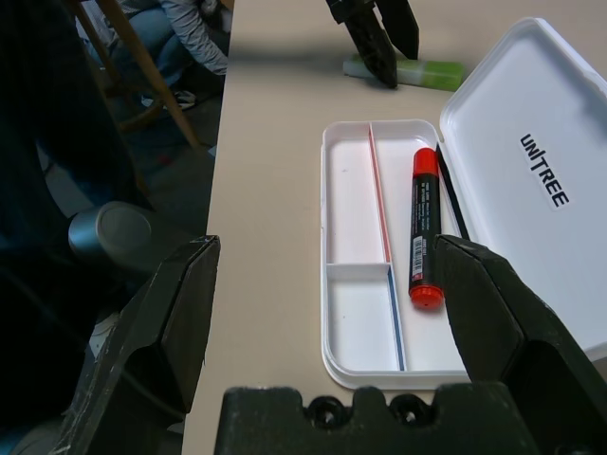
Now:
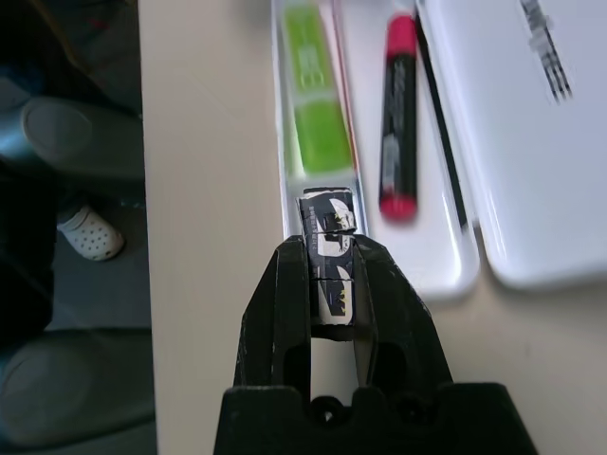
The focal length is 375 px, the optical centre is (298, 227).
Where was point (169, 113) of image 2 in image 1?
[231, 210]
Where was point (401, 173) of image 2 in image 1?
[429, 265]
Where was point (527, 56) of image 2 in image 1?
[529, 177]
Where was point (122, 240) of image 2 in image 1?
hidden
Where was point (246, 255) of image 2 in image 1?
[285, 330]
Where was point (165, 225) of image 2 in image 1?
[215, 298]
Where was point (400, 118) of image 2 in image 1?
[427, 223]
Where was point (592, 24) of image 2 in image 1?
[575, 153]
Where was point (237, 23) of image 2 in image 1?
[293, 150]
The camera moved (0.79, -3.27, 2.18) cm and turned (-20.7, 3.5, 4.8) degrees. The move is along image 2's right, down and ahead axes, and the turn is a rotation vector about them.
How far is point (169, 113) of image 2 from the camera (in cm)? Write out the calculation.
Same point in image 1: (231, 210)
Lens distortion: small
With the camera's turn undone = (231, 210) rotated by (20.7, -3.5, -4.8) degrees = (193, 72)
Parallax in y = 72 - 113 = -41 px
Pixels from centre = 72 - 227 = -155 px
Depth = (focal length * move down - pixels from centre * move ahead) / parallax = (375 * (-3.27) - (-155) * 2.18) / (-41) = (-1226.25 - (-337.9)) / (-41) = -888.35 / (-41) = 21.7 cm
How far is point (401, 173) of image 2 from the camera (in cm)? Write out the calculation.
Same point in image 1: (429, 265)
Lens distortion: small
With the camera's turn undone = (429, 265) rotated by (20.7, -3.5, -4.8) degrees = (405, 117)
Parallax in y = 117 - 173 = -56 px
Pixels from centre = 117 - 227 = -110 px
Depth = (focal length * move down - pixels from centre * move ahead) / parallax = (375 * (-3.27) - (-110) * 2.18) / (-56) = (-1226.25 - (-239.8)) / (-56) = -986.45 / (-56) = 17.6 cm
